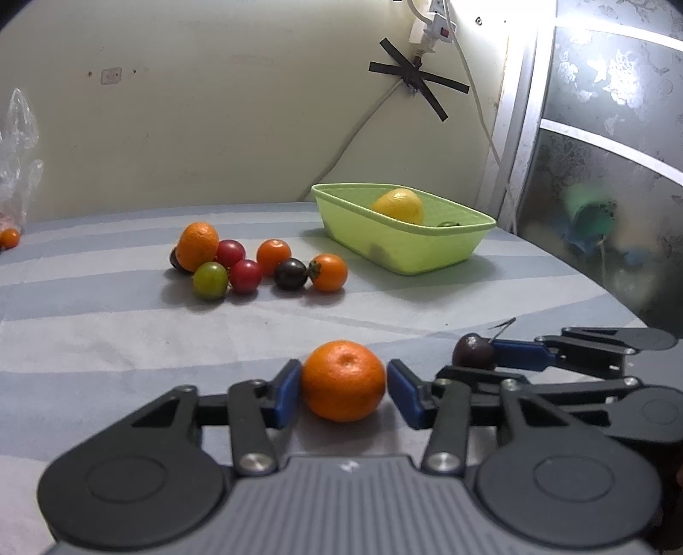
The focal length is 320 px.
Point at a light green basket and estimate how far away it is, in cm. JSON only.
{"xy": [409, 249], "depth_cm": 26.8}
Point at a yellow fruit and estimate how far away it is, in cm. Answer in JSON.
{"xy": [401, 205], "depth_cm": 30.9}
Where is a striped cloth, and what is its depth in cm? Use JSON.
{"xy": [103, 328], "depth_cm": 16.5}
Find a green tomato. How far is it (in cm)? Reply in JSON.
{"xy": [209, 280], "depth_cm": 20.3}
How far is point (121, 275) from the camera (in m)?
0.222
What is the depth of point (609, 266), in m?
0.461
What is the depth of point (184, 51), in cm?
30.7
